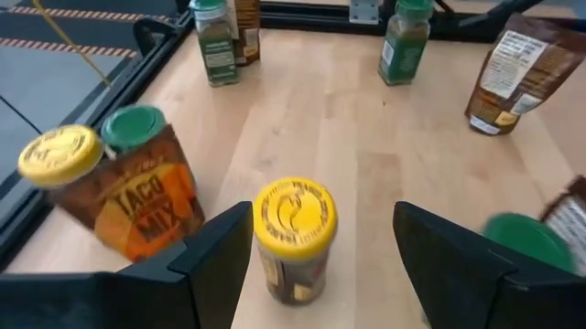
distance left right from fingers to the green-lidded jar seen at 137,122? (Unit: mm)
Left: 127 mm.
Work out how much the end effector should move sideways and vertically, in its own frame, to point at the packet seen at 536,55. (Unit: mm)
Right: 236 mm; up: 61 mm.
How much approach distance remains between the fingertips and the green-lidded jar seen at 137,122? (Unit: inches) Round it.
5 in.
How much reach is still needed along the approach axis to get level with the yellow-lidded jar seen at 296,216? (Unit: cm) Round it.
5 cm.
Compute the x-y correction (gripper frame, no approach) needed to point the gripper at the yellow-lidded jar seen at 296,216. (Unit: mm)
Left: 10 mm; down: 27 mm.
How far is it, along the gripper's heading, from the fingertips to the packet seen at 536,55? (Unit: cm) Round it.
23 cm.
